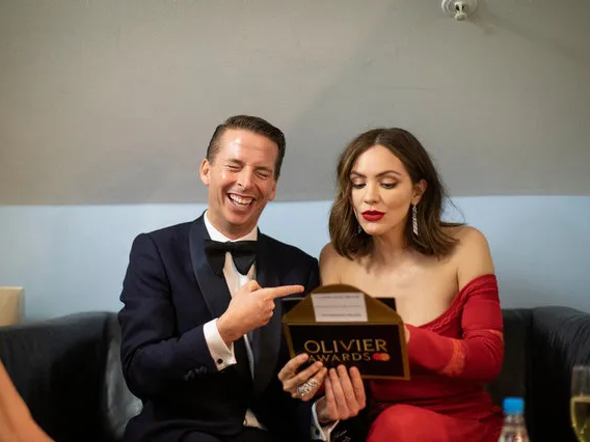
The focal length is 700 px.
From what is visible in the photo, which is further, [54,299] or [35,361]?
[54,299]

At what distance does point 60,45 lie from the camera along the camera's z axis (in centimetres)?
243

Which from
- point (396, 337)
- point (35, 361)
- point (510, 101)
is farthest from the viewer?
point (510, 101)

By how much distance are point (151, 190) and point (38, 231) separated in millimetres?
480

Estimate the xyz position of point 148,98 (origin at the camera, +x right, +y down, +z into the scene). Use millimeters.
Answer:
(-531, -445, 2536)

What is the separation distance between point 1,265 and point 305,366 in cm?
163

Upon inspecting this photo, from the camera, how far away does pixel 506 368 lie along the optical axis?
2.39 m

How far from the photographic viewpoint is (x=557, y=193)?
2.72 meters

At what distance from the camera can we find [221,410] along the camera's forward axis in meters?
1.83

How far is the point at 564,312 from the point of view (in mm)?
2331

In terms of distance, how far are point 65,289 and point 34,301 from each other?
0.13 meters

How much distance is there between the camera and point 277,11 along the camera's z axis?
2.33m

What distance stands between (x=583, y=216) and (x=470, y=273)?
3.42 ft

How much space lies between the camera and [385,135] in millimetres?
1974

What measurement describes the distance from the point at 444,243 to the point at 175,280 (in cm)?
75

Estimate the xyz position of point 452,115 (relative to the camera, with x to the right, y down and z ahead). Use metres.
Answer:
(0.58, -0.39, 2.56)

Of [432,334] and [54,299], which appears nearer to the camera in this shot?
[432,334]

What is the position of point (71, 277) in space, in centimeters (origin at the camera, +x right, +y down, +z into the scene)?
(-88, 22, 277)

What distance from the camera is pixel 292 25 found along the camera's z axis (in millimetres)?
2358

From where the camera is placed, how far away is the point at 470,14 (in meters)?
2.30

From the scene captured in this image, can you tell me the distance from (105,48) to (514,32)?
4.58ft

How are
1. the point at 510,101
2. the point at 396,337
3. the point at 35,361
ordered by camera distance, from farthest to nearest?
the point at 510,101 → the point at 35,361 → the point at 396,337

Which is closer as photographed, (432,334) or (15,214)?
(432,334)
